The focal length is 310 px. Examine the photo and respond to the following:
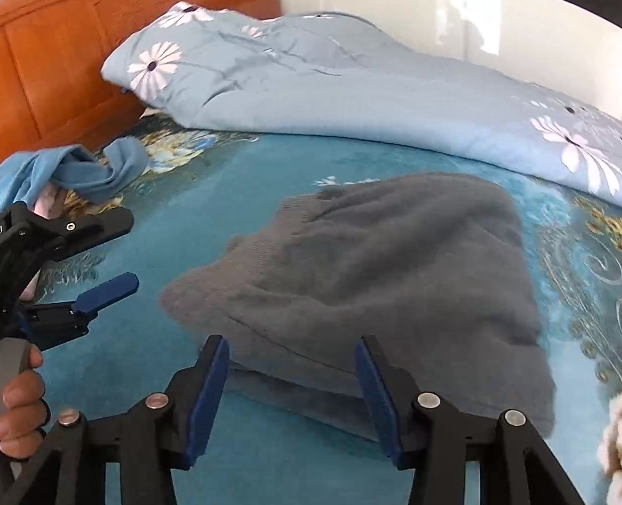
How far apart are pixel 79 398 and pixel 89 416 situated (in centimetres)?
2.3

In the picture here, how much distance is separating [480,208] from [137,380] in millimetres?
291

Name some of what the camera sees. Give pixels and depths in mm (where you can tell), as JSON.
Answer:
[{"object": "grey sweater", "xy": [381, 290]}, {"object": "teal floral bedspread", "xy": [301, 165], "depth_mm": 459}, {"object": "orange wooden headboard", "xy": [41, 55]}]

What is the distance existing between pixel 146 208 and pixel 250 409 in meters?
0.355

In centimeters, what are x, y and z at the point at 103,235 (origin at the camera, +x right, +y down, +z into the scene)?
(-11.6, -1.1, 14.3)

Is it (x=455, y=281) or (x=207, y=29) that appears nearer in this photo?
(x=455, y=281)

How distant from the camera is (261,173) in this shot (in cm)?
45.3

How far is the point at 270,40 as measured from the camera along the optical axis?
0.756 metres

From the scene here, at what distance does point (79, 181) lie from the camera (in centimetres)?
39.0

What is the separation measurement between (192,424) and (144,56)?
0.836 m

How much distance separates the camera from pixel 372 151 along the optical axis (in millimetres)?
478

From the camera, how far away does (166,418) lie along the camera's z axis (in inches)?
2.59

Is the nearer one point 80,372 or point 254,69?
point 80,372

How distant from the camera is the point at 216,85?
2.048 feet

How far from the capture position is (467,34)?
3.771 ft

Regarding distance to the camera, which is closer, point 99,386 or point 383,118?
point 99,386

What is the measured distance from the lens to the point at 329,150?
49.1cm

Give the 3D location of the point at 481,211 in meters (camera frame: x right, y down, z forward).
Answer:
(0.115, -0.028, 0.181)
